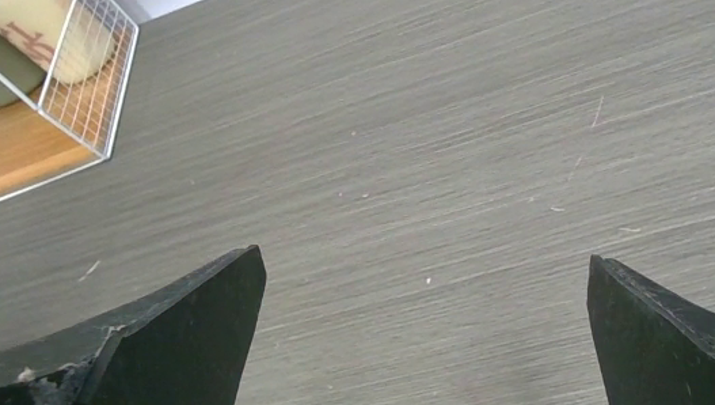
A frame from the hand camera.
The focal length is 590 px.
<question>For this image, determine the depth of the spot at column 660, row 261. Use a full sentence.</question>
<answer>Relative to the camera, the spot at column 660, row 261 sits at a depth of 12.8 inches.</answer>
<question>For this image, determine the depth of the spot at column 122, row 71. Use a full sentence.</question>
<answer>Relative to the camera, the spot at column 122, row 71 sits at a depth of 26.4 inches.</answer>
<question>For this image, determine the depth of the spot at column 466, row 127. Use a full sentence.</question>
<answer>Relative to the camera, the spot at column 466, row 127 sits at a depth of 17.2 inches.</answer>
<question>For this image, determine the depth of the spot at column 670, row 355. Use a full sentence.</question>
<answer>Relative to the camera, the spot at column 670, row 355 sits at a depth of 3.6 inches.</answer>
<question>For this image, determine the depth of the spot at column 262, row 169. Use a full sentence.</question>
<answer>Relative to the camera, the spot at column 262, row 169 sits at a depth of 20.0 inches.</answer>
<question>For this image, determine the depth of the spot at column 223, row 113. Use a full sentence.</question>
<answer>Relative to the camera, the spot at column 223, row 113 sits at a depth of 22.4 inches.</answer>
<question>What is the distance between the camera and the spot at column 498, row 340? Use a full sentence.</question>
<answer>From the viewpoint of this photo, the spot at column 498, row 340 is 13.6 inches away.</answer>
